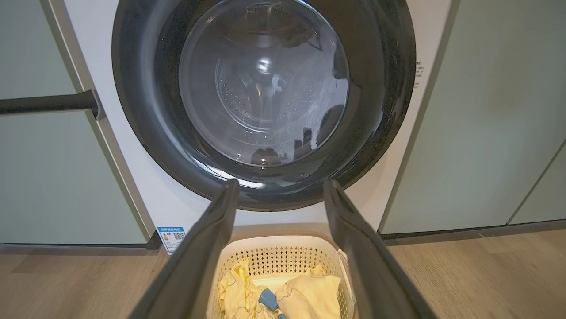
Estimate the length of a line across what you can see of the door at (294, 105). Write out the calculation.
Physical span ≈ 46.7 cm
Edges: (121, 105), (407, 105)
Apparent span = 407 - 121 = 286 px
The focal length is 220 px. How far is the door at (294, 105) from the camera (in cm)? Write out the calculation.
Distance from the camera = focal length * physical span / apparent span = 220 * 46.7 / 286 = 35.9 cm
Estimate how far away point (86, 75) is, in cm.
36.1
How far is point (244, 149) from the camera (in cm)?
44.1
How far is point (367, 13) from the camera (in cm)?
30.3
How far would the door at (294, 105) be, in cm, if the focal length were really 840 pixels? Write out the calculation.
Distance from the camera = focal length * physical span / apparent span = 840 * 46.7 / 286 = 137.2 cm
